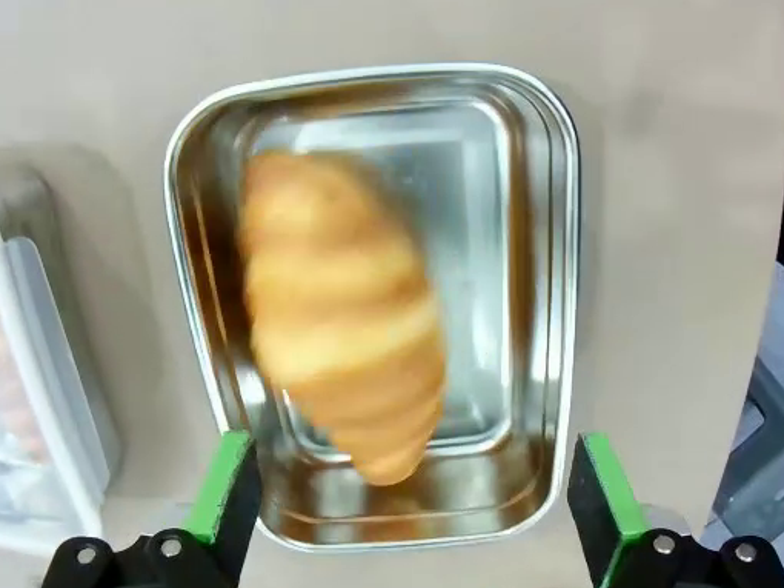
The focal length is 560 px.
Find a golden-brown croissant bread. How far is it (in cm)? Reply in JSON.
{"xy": [342, 305], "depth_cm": 17.4}
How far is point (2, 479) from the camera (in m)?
0.270
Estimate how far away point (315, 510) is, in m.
0.231
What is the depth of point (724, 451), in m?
0.276
